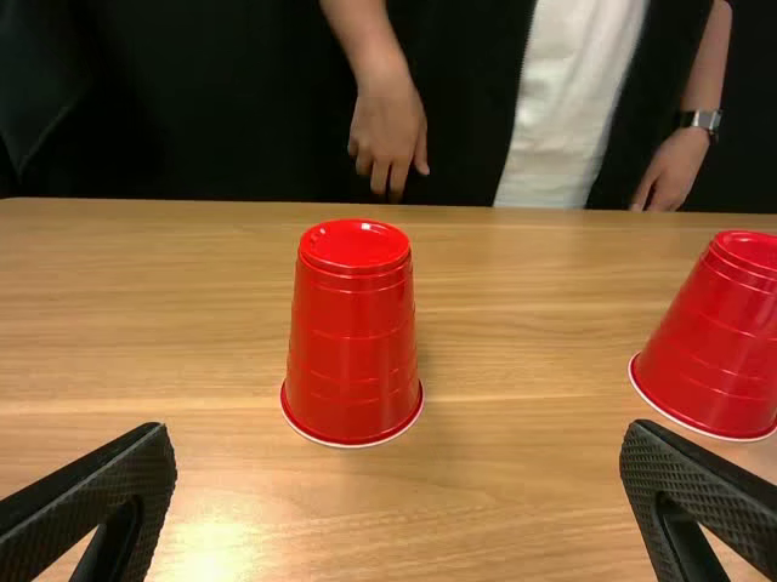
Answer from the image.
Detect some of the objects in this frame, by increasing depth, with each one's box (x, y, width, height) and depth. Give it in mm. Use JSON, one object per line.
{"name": "red plastic cup", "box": [280, 219, 142, 228], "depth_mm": 261}
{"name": "red plastic cup", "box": [629, 232, 148, 209], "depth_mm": 289}
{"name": "silver wristwatch", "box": [679, 109, 43, 33], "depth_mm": 626}

